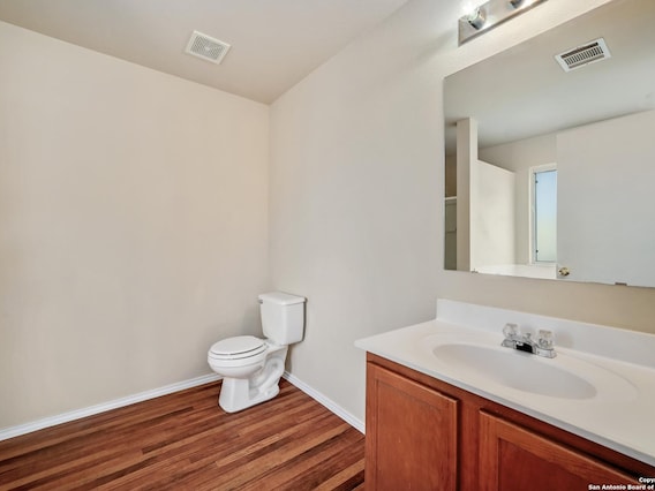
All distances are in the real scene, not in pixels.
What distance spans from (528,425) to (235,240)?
96.9 inches

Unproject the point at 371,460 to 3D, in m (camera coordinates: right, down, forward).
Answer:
(0.17, 0.82, 1.18)

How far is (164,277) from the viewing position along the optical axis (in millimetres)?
2420

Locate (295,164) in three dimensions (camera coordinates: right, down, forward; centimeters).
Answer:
(-27, -69, 260)

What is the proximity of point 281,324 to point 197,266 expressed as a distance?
88 centimetres

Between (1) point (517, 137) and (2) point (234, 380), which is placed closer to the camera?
(1) point (517, 137)

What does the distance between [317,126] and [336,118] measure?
0.22 metres

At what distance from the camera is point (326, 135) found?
7.45ft

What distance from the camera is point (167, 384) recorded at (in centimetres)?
243

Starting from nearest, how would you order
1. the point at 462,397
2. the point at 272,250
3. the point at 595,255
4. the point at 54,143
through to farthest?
the point at 462,397 < the point at 595,255 < the point at 54,143 < the point at 272,250

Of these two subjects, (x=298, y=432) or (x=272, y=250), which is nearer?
(x=298, y=432)

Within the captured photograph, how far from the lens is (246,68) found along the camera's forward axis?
2340 millimetres

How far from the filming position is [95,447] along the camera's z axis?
179cm

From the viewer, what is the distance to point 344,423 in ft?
6.72

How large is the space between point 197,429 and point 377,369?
4.93 feet

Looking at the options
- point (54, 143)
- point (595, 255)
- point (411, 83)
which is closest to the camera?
point (595, 255)

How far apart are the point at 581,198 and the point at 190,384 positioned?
283 centimetres

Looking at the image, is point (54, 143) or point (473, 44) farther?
point (54, 143)

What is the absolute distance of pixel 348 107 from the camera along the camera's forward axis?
2.08m

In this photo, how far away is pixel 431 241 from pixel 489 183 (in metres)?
0.37

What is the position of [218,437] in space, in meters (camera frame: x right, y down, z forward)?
(-0.68, 1.19, 1.90)

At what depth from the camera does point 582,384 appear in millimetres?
973

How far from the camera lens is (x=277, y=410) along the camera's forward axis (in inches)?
86.6
